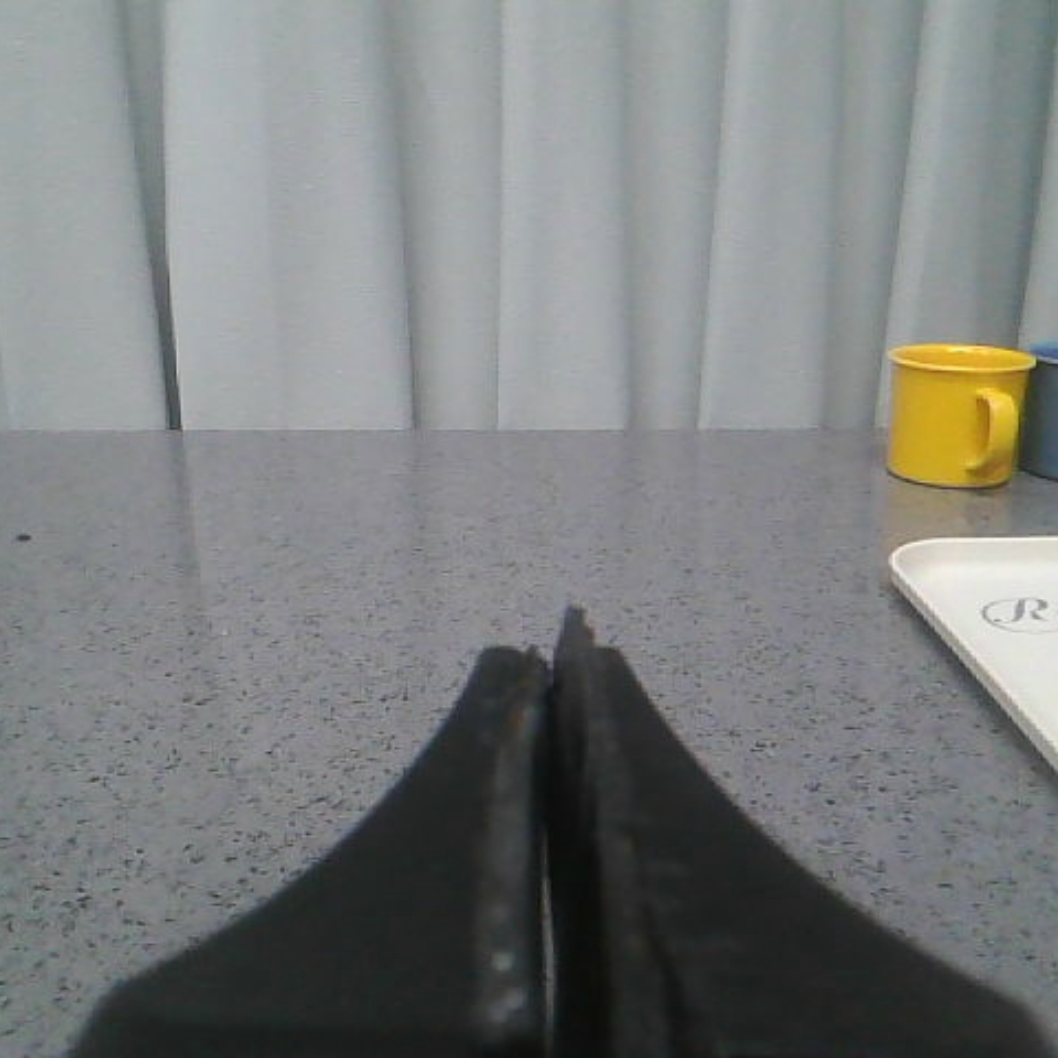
- is the yellow mug thinner than 4 centimetres across
- No
- Tell me the distance from the viewpoint to the yellow mug. Use a full sentence.
- From the viewpoint of this photo, the yellow mug is 56.8 centimetres away.
